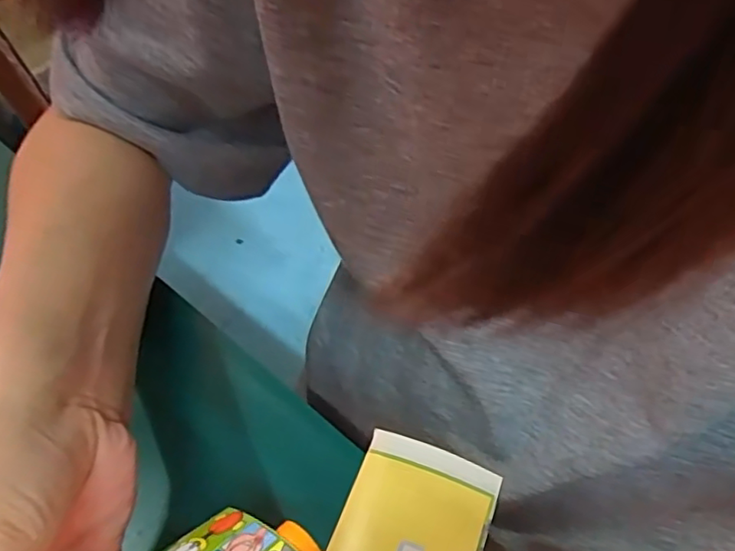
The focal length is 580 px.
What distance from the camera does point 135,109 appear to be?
1.102 feet

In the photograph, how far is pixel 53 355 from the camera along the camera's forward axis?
21.1 centimetres

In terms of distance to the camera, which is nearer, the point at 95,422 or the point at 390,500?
the point at 95,422

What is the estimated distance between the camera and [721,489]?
0.946ft

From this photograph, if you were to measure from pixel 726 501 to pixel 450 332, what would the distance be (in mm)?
178

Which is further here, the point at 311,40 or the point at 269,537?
the point at 311,40

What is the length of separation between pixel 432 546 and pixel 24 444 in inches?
6.04

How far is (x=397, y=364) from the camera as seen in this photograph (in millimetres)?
380

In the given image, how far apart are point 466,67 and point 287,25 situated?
77 mm

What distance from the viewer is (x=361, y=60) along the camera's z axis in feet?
0.878

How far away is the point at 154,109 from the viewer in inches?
13.39

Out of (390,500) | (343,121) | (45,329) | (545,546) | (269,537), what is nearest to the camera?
(269,537)

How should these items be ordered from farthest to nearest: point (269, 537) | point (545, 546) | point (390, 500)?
point (545, 546), point (390, 500), point (269, 537)

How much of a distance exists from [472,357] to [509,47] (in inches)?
6.07

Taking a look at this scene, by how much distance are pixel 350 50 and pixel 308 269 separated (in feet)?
3.540

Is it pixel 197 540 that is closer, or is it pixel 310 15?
pixel 197 540

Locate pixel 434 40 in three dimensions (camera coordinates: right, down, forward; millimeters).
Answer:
(27, -88, 231)

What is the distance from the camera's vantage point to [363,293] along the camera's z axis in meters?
0.424

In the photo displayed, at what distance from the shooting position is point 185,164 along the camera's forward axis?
1.168ft

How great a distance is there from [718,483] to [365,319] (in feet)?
0.809

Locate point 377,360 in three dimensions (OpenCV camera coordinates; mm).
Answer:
(9, 60, 400)

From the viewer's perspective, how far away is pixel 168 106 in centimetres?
34.2

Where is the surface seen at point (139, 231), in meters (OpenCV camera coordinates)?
(-0.115, -0.020, 0.325)
